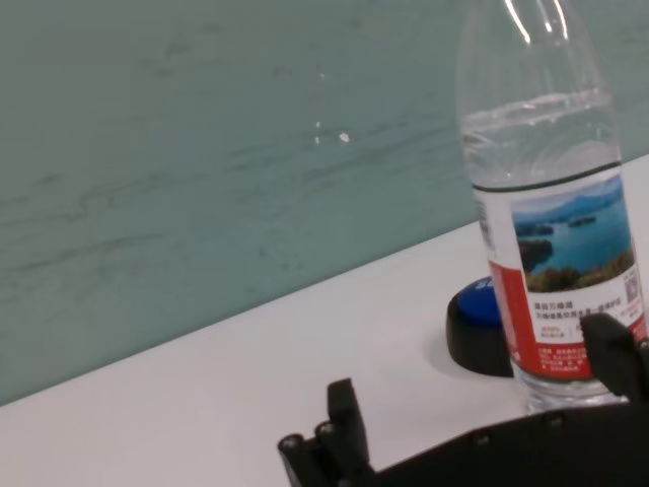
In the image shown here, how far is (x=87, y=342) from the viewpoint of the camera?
1.696ft

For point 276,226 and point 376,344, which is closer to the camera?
point 376,344

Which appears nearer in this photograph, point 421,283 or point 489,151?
point 489,151

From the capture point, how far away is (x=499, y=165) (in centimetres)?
24.2

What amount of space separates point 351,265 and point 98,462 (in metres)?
0.291

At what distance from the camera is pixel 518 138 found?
23.6 cm

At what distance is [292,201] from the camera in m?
0.556

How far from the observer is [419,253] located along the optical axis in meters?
0.586

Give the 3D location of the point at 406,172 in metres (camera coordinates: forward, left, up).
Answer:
(0.591, -0.072, 0.079)

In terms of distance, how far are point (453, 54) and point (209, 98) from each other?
9.37 inches

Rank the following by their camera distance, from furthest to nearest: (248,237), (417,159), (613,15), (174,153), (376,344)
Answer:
(613,15) → (417,159) → (248,237) → (174,153) → (376,344)

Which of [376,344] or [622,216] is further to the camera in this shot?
[376,344]

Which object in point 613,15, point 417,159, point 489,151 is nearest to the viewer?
point 489,151

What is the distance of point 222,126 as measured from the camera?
0.520 meters

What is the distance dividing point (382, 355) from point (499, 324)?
0.096m

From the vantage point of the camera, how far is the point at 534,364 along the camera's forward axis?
0.275 metres

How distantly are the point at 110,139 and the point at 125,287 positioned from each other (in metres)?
0.123

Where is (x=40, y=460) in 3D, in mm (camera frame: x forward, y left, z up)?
(403, 191, -135)

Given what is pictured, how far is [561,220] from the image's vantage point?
24.3 cm

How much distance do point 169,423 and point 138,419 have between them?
31 mm

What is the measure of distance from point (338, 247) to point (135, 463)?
0.916 ft

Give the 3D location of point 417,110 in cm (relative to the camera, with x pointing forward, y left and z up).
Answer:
(58.2, -8.1, 13.8)

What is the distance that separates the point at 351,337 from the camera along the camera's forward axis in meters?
0.454
